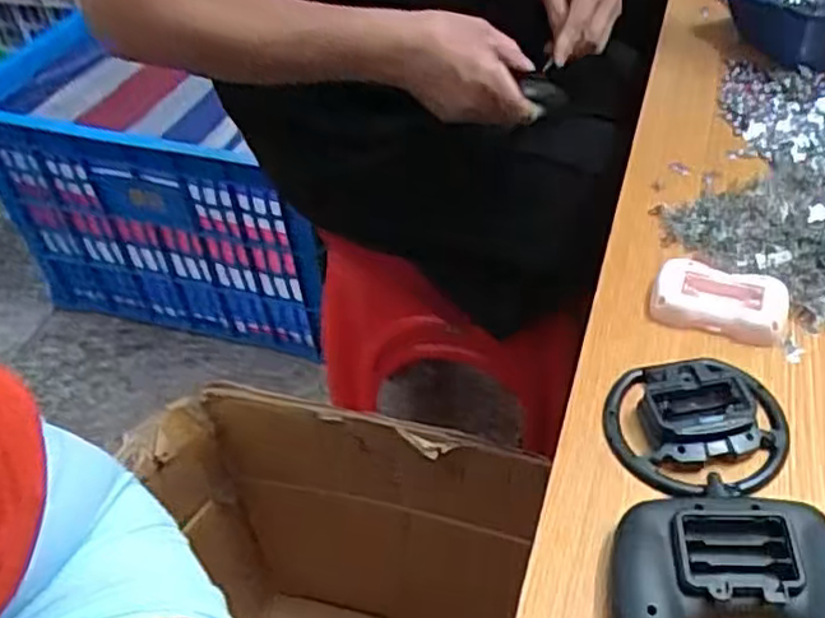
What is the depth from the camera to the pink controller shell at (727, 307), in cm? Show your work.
Edge pixels: (651, 287), (789, 317)
Physical size parallel to the image plane ≈ 9.3 cm
Size in the image = √((789 − 651)² + (317 − 287)²) = 141 px
Focal length ≈ 810 px
Distance = focal length × physical size / size in the image = 810 × 9.3 / 141 = 53.4 cm
